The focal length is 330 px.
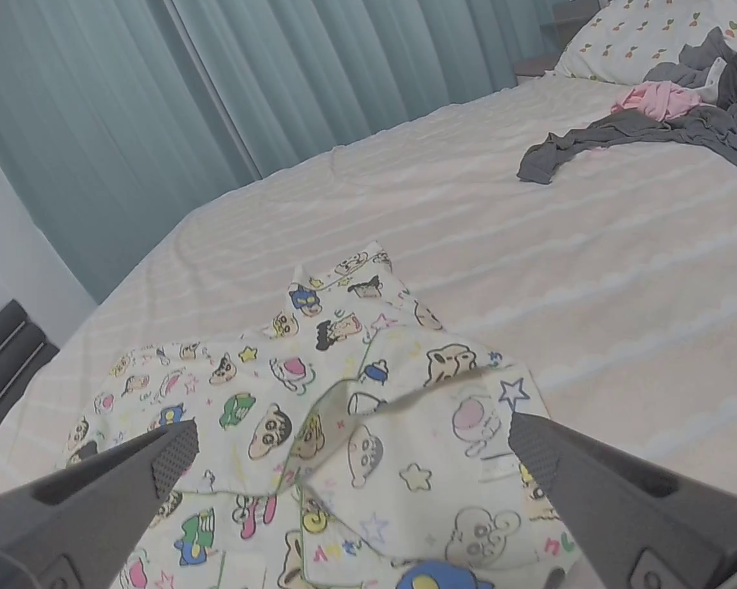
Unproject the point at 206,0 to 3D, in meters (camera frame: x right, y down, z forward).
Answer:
(-0.687, -1.253, 1.003)

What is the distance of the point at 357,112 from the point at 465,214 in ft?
3.76

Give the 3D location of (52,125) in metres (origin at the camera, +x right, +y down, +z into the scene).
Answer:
(-1.750, -0.897, 1.215)

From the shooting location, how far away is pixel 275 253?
2.045 feet

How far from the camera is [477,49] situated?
1.21m

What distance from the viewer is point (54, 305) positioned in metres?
1.65

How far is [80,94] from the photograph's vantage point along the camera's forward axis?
1159 mm

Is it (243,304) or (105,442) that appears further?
(243,304)

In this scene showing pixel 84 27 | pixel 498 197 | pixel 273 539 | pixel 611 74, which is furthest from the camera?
pixel 84 27

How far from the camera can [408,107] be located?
1.36m

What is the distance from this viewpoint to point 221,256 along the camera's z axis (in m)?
0.73

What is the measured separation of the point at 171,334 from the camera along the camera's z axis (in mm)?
527

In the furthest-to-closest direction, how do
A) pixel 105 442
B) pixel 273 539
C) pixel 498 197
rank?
pixel 498 197
pixel 105 442
pixel 273 539

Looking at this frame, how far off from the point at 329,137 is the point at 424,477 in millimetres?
1491

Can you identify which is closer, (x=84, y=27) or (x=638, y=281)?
(x=638, y=281)

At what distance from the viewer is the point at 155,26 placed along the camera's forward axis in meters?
1.04

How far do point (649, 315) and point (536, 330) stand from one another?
0.10 m

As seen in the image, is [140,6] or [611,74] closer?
[611,74]

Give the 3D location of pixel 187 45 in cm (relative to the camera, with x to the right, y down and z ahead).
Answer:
(-80.6, -110.5, 111.3)

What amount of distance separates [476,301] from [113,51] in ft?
6.25

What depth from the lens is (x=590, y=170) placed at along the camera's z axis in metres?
0.43

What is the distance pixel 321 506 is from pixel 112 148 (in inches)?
77.89

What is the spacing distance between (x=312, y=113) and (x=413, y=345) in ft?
4.59
